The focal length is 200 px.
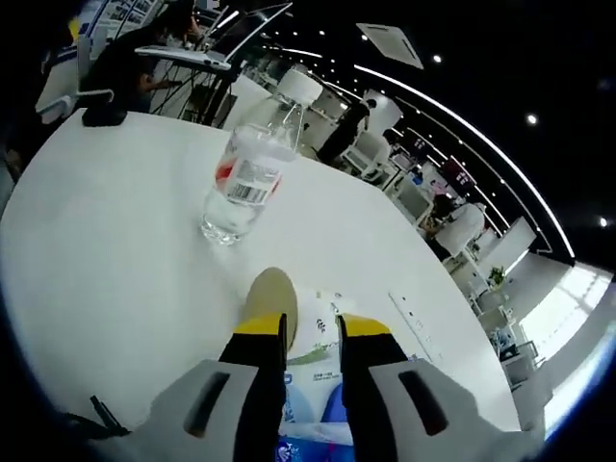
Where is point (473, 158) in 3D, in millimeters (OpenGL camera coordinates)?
(4523, 1923, -4147)

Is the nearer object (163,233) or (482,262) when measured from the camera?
(163,233)

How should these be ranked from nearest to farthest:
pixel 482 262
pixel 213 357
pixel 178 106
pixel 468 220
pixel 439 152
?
pixel 213 357, pixel 178 106, pixel 468 220, pixel 482 262, pixel 439 152

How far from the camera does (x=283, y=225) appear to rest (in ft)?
0.945

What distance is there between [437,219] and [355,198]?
2.258 metres

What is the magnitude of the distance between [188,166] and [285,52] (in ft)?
21.466

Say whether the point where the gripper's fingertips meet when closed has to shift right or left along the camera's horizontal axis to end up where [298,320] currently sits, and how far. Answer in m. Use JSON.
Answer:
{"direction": "left", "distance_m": 0.019}

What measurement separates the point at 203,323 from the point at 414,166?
3650mm

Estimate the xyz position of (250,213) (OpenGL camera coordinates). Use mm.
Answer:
(-56, 12, -179)

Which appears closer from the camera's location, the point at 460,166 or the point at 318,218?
the point at 318,218

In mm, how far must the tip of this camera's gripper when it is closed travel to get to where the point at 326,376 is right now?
74

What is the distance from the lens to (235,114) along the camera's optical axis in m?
1.537

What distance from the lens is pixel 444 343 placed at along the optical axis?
310 millimetres

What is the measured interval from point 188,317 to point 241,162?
0.416 feet

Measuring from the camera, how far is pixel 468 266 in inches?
84.66

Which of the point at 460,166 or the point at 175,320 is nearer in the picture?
the point at 175,320

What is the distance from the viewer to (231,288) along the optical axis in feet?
0.556

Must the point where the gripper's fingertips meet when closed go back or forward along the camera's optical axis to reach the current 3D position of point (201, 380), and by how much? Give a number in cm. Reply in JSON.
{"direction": "back", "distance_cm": 8.3}

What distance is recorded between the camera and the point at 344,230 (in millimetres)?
394

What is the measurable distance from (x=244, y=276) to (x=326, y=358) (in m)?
0.110

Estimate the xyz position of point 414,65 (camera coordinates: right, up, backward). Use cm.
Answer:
(168.3, 264.8, -223.5)

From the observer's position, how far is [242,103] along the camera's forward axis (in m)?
1.492

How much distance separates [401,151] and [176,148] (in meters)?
3.659

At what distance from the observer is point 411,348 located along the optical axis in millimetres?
245

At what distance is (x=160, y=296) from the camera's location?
0.390 feet

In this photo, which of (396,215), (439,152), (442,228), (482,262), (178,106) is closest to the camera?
(396,215)

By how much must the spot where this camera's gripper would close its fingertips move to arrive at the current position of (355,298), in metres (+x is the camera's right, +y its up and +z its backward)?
(0.049, -0.044, -0.135)
